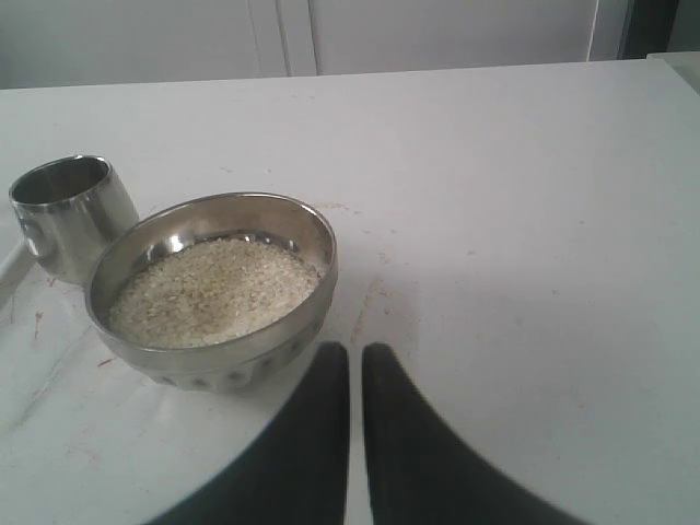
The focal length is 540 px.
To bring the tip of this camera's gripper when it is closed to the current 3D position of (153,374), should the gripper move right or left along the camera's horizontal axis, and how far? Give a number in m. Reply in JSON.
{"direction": "left", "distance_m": 0.100}

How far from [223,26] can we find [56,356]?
805 mm

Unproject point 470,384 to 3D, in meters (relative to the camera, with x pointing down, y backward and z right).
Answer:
(0.081, -0.305, 0.069)

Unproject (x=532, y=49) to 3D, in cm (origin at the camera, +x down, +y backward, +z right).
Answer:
(-35.9, -102.9, 34.7)

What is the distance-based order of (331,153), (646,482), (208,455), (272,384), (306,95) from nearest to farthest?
1. (646,482)
2. (208,455)
3. (272,384)
4. (331,153)
5. (306,95)

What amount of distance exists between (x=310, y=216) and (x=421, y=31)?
76.6cm

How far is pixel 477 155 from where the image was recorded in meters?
0.509

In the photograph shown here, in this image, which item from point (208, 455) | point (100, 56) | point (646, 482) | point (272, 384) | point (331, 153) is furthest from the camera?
point (100, 56)

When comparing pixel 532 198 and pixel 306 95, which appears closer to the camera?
pixel 532 198

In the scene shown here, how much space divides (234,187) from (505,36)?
72.3cm

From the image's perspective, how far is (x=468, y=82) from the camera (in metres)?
0.651

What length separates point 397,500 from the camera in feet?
0.205

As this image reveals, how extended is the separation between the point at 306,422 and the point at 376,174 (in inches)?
16.86

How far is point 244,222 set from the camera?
364 mm

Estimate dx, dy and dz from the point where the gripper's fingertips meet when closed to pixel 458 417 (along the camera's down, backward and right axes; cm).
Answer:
(6.1, -16.9, 5.7)

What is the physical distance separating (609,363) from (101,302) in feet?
0.947

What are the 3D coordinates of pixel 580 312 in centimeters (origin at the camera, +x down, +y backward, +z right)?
(4.6, -34.0, 14.5)

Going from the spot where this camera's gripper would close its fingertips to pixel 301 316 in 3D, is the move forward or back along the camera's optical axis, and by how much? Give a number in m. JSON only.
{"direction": "forward", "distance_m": 0.150}

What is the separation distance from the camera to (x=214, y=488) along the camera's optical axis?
0.063 m

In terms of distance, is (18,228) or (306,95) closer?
(18,228)

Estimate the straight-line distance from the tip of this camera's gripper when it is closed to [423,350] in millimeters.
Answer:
214

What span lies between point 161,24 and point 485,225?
855mm

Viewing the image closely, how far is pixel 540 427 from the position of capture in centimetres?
28.1

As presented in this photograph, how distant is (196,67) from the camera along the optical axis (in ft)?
3.488

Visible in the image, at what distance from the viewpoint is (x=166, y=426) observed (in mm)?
301

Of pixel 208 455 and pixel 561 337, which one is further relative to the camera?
pixel 561 337

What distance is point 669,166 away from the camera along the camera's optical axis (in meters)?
0.465
